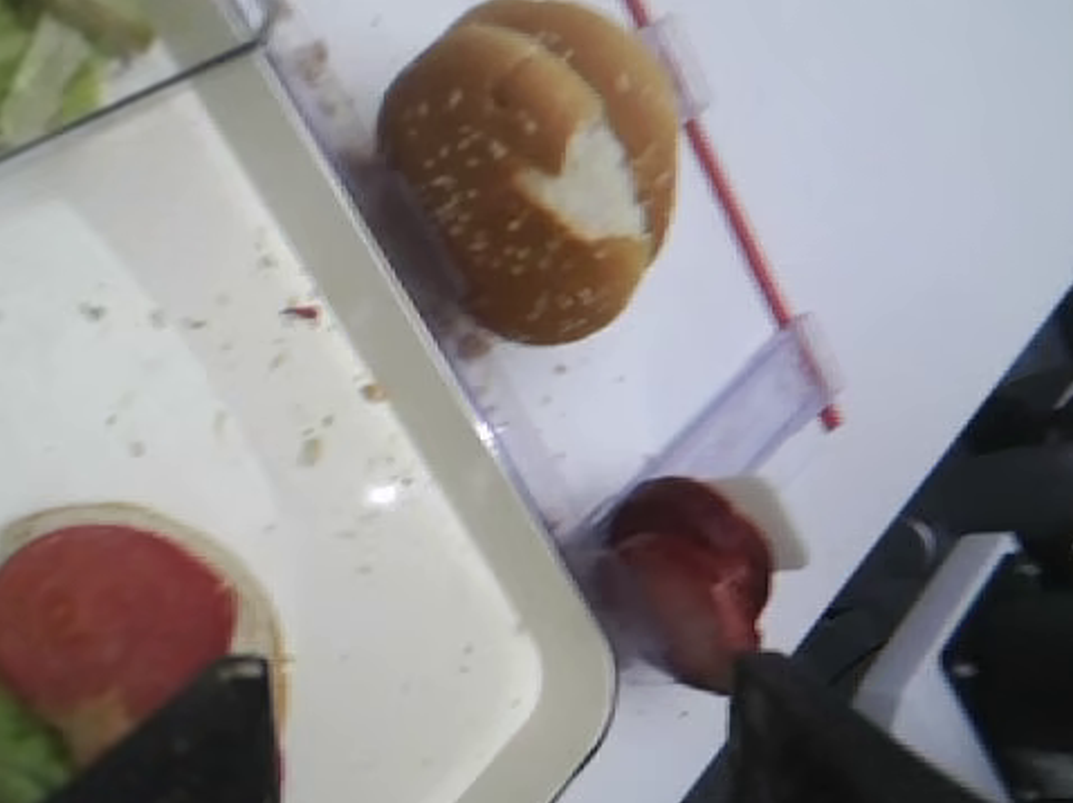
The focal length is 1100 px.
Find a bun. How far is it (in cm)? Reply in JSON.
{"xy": [530, 126], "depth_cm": 27.5}
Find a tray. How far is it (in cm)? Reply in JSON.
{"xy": [61, 328], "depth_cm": 27.1}
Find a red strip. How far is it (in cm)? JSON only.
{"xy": [780, 310], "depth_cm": 45.3}
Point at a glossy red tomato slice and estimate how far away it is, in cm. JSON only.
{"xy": [102, 617], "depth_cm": 24.7}
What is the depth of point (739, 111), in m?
0.447
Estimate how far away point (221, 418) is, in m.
0.294
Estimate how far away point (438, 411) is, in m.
0.321
